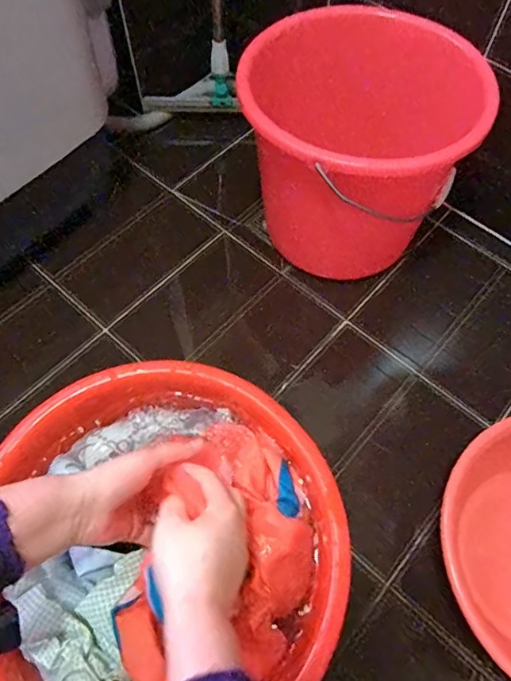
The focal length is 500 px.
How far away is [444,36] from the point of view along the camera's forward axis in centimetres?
74.5

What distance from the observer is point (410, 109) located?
792 mm

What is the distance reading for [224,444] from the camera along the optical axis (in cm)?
51.8

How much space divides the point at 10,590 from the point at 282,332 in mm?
582

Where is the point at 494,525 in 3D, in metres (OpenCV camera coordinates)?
(0.373, 0.288, 0.778)

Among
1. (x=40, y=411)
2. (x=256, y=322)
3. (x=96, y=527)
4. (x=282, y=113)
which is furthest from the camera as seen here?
(x=256, y=322)

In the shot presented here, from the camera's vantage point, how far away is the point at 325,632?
1.371 ft

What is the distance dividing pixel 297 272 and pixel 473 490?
48.2 centimetres

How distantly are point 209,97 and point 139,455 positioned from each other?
88.2 cm

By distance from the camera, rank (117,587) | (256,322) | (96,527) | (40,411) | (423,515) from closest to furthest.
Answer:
(96,527), (117,587), (40,411), (423,515), (256,322)

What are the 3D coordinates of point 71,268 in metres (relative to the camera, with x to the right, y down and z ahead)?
(-0.338, -0.131, 0.926)

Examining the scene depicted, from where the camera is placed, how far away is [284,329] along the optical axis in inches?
35.98

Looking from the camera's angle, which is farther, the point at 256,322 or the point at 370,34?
the point at 256,322

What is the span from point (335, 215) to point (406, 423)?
1.306ft

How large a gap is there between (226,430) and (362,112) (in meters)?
0.585

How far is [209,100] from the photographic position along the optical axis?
42.15 inches

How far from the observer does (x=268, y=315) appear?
36.23 inches

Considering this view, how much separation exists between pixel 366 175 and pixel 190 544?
493mm

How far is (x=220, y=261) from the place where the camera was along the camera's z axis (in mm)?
952

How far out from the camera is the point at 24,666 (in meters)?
0.429

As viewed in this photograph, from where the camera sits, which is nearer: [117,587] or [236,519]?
[236,519]

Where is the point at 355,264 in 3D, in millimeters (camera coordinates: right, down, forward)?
(190, -143, 949)

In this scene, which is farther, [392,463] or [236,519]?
[392,463]
